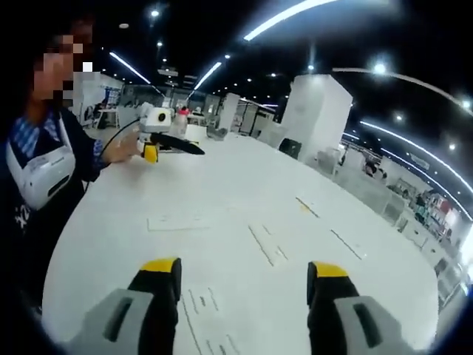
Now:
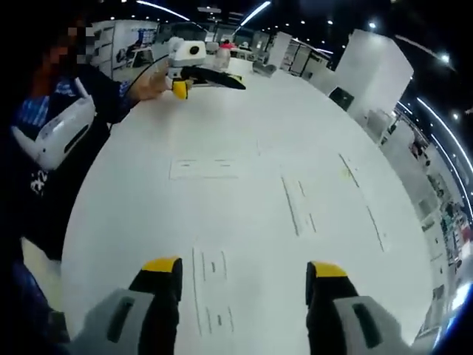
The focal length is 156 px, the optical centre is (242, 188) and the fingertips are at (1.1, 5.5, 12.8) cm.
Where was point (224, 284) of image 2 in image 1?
[217, 315]
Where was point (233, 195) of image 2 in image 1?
[209, 242]
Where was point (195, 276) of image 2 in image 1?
[187, 310]
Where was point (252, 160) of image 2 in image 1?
[220, 213]
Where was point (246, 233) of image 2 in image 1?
[226, 270]
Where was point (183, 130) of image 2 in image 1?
[155, 190]
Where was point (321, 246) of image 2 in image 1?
[297, 270]
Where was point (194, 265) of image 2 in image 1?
[183, 301]
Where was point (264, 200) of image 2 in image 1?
[235, 243]
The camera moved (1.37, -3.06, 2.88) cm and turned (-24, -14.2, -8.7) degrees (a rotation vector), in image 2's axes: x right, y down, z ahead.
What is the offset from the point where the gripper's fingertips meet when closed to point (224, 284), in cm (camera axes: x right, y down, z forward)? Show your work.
Same point in image 1: (217, 315)
Lens distortion: too large to triangulate
Depth by eye ≈ 13.8 cm
Right of the camera ≈ -1.9 cm
Down from the camera ≈ 9.9 cm
From the fingertips = (right, down, depth) − fingertips = (-1.9, 9.9, 13.8) − (1.1, 5.5, 12.8) = (-3.0, 4.4, 1.0) cm
Would the fingertips close on that exact spot? no
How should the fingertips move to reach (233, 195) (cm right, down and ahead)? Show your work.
Same point in image 1: (209, 242)
Lens distortion: too large to triangulate
Depth by eye ≈ 20.4 cm
Right of the camera = (x − centre x) × depth / focal length = (233 − 242) × 20.4 / 156 = -1.2 cm
Down from the camera = (y − centre y) × depth / focal length = (195 − 188) × 20.4 / 156 = 0.9 cm
From the fingertips = (right, down, depth) − fingertips = (-1.2, 0.9, 20.4) − (1.1, 5.5, 12.8) = (-2.3, -4.6, 7.6) cm
Would the fingertips close on that exact spot? no
